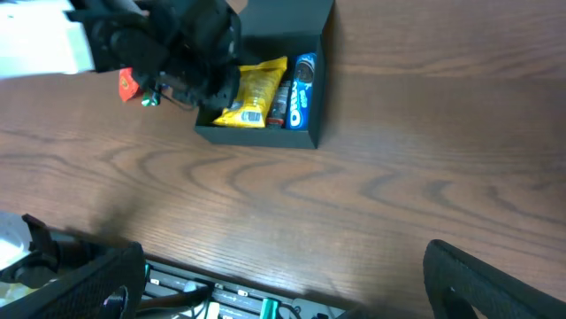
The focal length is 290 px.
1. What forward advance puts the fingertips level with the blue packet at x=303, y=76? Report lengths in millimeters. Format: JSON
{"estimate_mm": 435}
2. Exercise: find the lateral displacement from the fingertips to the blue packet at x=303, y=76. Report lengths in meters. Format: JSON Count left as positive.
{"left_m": -0.037}
